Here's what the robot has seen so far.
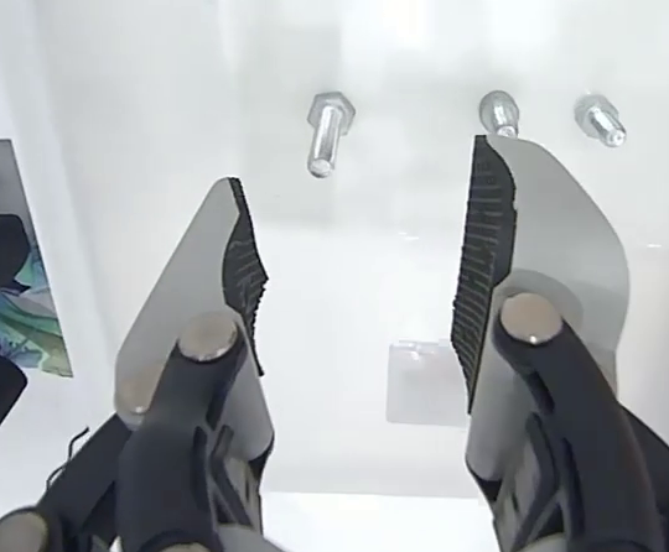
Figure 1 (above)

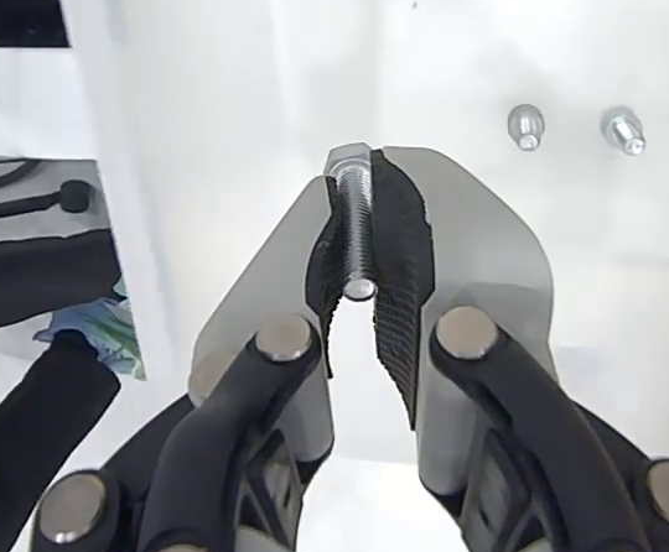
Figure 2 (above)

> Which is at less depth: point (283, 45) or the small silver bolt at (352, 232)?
the small silver bolt at (352, 232)
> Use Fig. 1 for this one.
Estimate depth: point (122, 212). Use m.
0.139 m
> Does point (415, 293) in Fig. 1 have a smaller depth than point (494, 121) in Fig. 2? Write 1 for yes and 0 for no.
0
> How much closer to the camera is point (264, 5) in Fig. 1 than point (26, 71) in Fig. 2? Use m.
0.414 m
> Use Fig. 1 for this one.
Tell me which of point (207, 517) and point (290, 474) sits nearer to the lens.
point (207, 517)
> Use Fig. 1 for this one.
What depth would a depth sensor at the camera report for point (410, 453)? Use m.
0.157 m
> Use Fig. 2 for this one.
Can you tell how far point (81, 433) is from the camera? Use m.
1.098 m
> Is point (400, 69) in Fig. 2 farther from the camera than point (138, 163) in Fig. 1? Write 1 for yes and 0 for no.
1
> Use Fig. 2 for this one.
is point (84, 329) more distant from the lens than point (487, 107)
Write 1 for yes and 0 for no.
1
